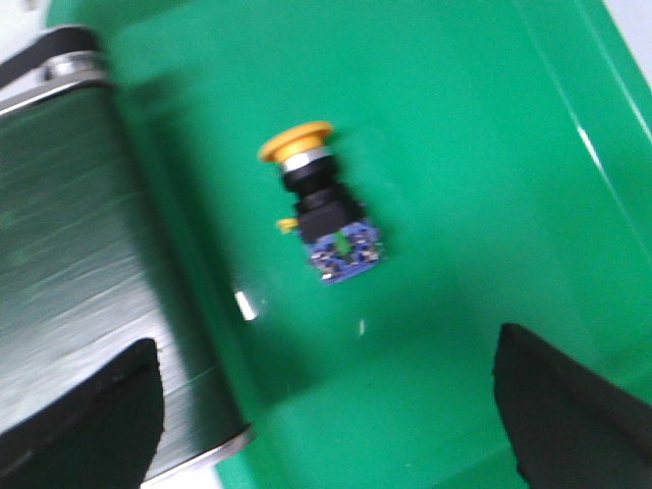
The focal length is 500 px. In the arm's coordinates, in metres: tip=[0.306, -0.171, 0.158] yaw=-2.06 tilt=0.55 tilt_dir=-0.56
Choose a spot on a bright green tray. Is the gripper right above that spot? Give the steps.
Bright green tray: at (492, 145)
Where the gripper would land: (322, 347)
Gap right in the image ≈ 0.096 m
Gap up in the image ≈ 0.107 m
Image right, in the arm's axes = (cos(yaw), sin(yaw)) = (cos(-2.06), sin(-2.06)) = (-0.470, -0.883)
Image up, in the arm's axes = (-sin(yaw), cos(yaw)) = (0.883, -0.470)
Move = gap right * image right + gap up * image up = 0.096 * (-0.470, -0.883) + 0.107 * (0.883, -0.470) = (0.049, -0.135) m
New position = tip + move = (0.306, -0.171) + (0.049, -0.135) = (0.355, -0.306) m
Distance to move = sqrt(0.049^2 + (-0.135)^2) = 0.144 m
Lined up (within 0.02 m)? 0.144 >= 0.02, so no
